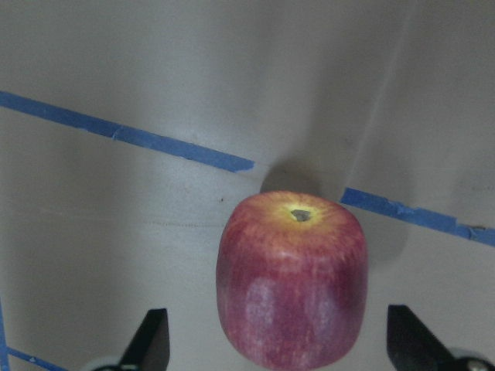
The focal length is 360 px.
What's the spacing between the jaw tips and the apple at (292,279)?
2.8 centimetres
